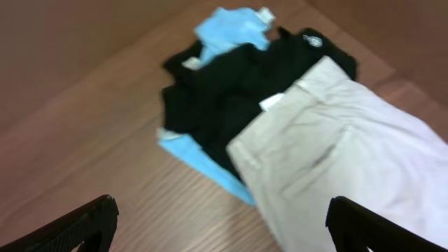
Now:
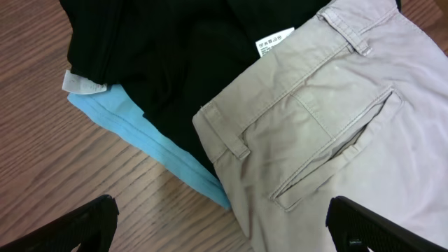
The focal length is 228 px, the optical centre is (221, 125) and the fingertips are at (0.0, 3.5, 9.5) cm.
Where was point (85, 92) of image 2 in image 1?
[170, 137]
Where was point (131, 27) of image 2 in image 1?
[194, 103]
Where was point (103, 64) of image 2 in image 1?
[180, 122]
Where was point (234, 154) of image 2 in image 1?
[252, 166]
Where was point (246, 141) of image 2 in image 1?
[259, 159]
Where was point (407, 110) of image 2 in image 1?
[360, 134]
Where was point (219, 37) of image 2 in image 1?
[238, 102]
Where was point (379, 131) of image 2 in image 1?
[343, 149]
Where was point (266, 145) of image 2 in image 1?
[271, 161]
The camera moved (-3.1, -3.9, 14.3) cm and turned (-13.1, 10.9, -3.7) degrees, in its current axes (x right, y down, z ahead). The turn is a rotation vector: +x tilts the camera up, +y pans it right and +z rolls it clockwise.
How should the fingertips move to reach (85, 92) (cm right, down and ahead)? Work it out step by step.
Match in image 1: (170, 137)
Lens distortion: small
Without the rotation = (170, 137) rotated by (13.1, -10.9, 3.7) degrees = (121, 78)
Parallax in x = 121 - 85 = 36 px
Pixels from centre = 121 - 221 = -100 px
Depth = (focal length × move right - pixels from centre × move ahead) / parallax = (228 × (-3.1) - (-100) × 14.3) / 36 = (-706.8 - (-1430)) / 36 = 723.2 / 36 = 20.1 cm
Right of the camera = (x - centre x) × depth / focal length = (85 - 221) × 20.1 / 228 = -12.0 cm
Down from the camera = (y - centre y) × depth / focal length = (92 - 125) × 20.1 / 228 = -2.9 cm
From the fingertips = (right, down, depth) - fingertips = (-12.0, -2.9, 20.1) - (0.0, 3.5, 9.5) = (-12.0, -6.4, 10.6) cm
Is that point where the fingertips would close? no
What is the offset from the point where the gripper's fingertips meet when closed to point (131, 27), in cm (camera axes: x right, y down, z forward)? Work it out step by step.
Match in image 1: (194, 103)
Lens distortion: small
Without the rotation = (194, 103) rotated by (13.1, -10.9, 3.7) degrees = (149, 42)
Parallax in x = 149 - 131 = 18 px
Pixels from centre = 149 - 221 = -72 px
Depth = (focal length × move right - pixels from centre × move ahead) / parallax = (228 × (-3.1) - (-72) × 14.3) / 18 = (-706.8 - (-1029.6)) / 18 = 322.8 / 18 = 17.9 cm
Right of the camera = (x - centre x) × depth / focal length = (131 - 221) × 17.9 / 228 = -7.1 cm
Down from the camera = (y - centre y) × depth / focal length = (27 - 125) × 17.9 / 228 = -7.7 cm
From the fingertips = (right, down, depth) - fingertips = (-7.1, -7.7, 17.9) - (0.0, 3.5, 9.5) = (-7.1, -11.2, 8.4) cm
Is that point where the fingertips would close? no
